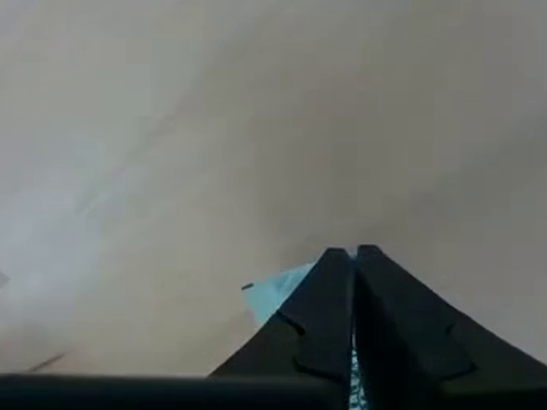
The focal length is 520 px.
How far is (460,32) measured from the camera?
9.5 cm

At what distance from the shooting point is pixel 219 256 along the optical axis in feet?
0.431

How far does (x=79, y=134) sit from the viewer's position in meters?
0.125

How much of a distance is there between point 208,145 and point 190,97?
1.2cm

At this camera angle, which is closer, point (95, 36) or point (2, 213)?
point (95, 36)

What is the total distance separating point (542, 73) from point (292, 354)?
2.84 inches

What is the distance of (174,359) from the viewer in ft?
0.497

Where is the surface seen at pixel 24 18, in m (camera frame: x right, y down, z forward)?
(-0.056, -0.042, 0.115)

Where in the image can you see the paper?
(359, 407)

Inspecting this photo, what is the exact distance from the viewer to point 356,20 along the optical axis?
0.099 meters

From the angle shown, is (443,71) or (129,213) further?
(129,213)

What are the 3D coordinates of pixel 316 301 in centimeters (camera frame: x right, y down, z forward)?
(0.6, 1.4, 7.8)

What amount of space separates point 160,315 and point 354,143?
0.074 meters

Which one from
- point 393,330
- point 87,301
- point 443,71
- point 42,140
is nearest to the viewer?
point 393,330

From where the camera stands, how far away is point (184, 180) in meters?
0.124

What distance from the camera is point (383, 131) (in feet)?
0.352

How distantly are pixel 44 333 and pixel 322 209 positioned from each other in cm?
9.7

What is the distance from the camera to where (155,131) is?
0.394 feet
